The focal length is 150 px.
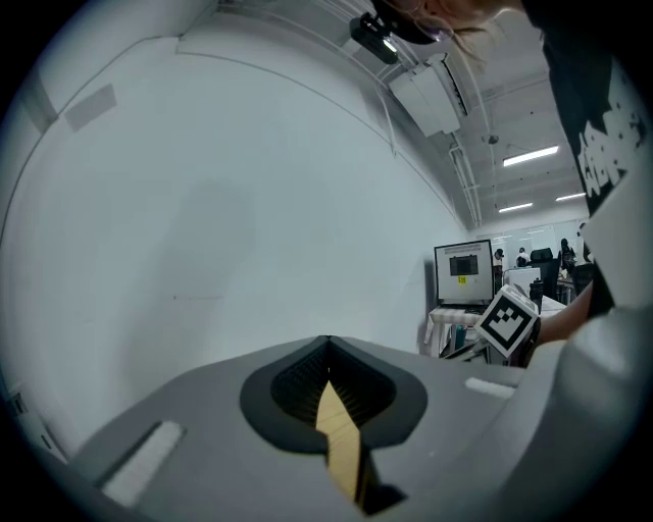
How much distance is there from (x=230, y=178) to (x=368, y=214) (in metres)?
0.637

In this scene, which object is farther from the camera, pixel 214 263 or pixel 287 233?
pixel 287 233

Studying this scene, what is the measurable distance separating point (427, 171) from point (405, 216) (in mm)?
1326

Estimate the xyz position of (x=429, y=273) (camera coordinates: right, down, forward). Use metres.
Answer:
(0.885, 0.111, 1.167)

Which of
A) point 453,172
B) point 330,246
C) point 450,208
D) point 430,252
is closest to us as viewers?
point 330,246

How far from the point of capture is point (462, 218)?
3.079 m

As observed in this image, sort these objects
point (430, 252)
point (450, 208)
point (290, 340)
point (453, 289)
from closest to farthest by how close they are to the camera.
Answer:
1. point (290, 340)
2. point (453, 289)
3. point (430, 252)
4. point (450, 208)

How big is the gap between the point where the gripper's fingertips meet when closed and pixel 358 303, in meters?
0.566

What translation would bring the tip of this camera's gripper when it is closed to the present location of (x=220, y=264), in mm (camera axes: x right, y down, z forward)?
(-297, -43, 265)

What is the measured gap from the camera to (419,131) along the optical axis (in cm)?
183.0

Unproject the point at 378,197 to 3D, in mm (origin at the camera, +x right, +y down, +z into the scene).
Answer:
(309, -376, 841)

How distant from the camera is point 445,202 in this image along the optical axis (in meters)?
2.053

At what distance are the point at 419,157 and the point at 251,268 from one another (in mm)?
2331

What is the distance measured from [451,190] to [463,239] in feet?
3.895

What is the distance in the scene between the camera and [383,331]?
719mm

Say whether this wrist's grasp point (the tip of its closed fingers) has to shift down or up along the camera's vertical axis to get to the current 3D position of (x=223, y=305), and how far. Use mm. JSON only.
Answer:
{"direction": "down", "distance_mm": 69}

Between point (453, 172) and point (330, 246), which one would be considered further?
point (453, 172)

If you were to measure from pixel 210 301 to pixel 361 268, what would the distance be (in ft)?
1.904

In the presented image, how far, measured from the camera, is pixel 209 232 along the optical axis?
0.363m

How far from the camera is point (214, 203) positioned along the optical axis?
375 millimetres

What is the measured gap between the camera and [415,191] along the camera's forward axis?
1.255 m

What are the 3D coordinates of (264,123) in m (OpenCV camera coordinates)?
(-0.250, -0.564, 0.480)

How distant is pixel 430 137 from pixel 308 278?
3169mm

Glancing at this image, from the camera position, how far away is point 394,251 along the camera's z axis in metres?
0.857

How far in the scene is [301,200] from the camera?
0.546 meters

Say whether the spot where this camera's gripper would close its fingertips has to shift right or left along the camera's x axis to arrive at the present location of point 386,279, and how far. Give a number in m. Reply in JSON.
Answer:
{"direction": "right", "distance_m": 0.312}
